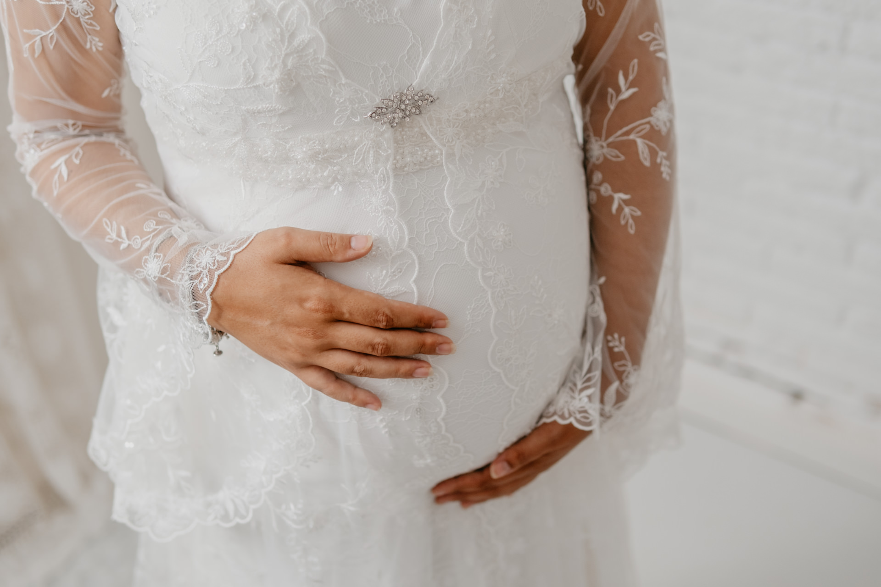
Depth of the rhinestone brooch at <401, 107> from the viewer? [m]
0.810 metres
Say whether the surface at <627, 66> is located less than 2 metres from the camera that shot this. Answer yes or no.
yes
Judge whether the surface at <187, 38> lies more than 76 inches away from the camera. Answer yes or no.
no
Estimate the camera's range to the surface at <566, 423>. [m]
0.957 metres
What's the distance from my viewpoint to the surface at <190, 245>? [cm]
84.3 centimetres
